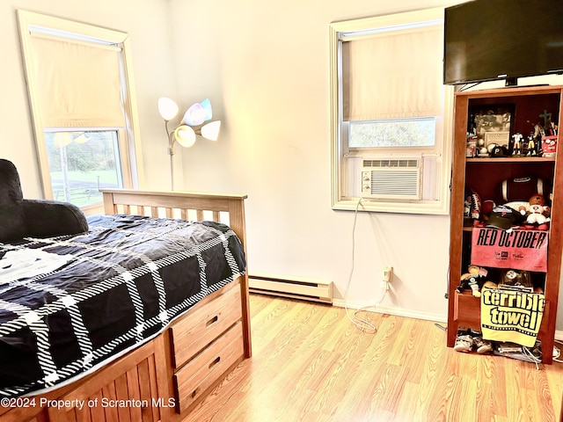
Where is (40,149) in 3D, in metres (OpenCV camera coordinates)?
(-1.42, -0.36, 2.43)

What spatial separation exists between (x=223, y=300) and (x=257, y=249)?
1246mm

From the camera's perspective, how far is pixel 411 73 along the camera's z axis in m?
2.65

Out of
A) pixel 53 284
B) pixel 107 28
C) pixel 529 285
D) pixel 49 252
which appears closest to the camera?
pixel 53 284

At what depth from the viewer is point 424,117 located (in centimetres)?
268

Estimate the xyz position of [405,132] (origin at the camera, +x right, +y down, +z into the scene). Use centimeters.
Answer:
(83, -53, 277)

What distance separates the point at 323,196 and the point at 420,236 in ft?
2.39

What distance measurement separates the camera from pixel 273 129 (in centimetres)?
310

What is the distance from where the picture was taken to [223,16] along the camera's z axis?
10.2 feet

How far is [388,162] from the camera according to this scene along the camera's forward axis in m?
2.80

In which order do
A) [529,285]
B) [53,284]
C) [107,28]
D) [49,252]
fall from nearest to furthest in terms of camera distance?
1. [53,284]
2. [49,252]
3. [529,285]
4. [107,28]

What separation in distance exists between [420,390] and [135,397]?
136 centimetres

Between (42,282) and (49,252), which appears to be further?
(49,252)

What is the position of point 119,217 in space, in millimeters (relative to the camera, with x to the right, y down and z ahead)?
(-963, 39, 2443)

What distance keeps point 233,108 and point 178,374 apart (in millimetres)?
2061

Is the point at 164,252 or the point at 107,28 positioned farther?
the point at 107,28

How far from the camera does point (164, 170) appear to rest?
341 centimetres

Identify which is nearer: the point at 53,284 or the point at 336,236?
the point at 53,284

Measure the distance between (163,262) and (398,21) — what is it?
2051 millimetres

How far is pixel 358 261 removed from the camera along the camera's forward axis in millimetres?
3002

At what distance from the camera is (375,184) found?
9.33 feet

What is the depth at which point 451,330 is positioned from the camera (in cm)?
245

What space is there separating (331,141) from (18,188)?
1928 millimetres
